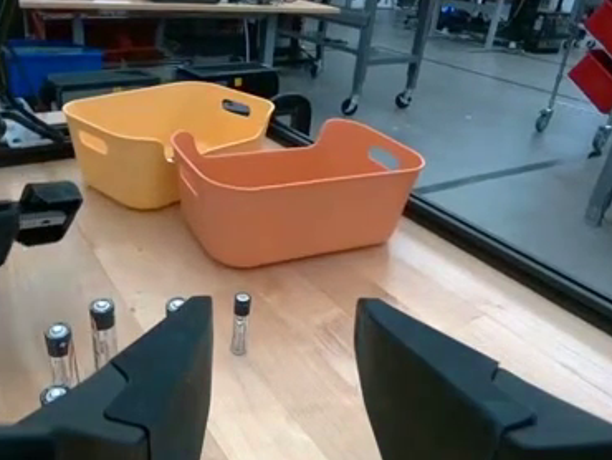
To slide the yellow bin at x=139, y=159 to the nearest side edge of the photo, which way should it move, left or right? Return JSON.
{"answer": "left"}

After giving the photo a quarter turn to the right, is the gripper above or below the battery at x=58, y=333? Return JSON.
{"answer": "below"}

